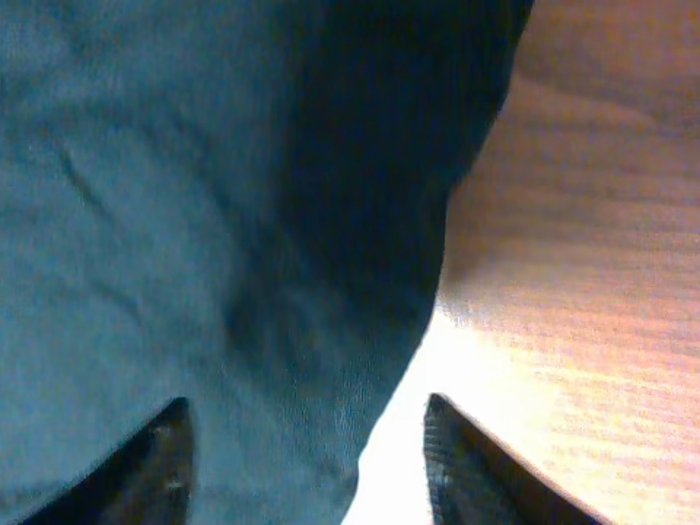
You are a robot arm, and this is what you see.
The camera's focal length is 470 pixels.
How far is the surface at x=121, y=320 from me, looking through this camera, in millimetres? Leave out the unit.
118
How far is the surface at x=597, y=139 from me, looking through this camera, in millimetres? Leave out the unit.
103
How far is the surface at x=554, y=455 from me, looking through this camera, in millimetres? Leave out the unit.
132
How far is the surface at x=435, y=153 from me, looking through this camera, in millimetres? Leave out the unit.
103
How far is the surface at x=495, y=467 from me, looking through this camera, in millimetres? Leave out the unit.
70
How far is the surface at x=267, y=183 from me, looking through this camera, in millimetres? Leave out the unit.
106
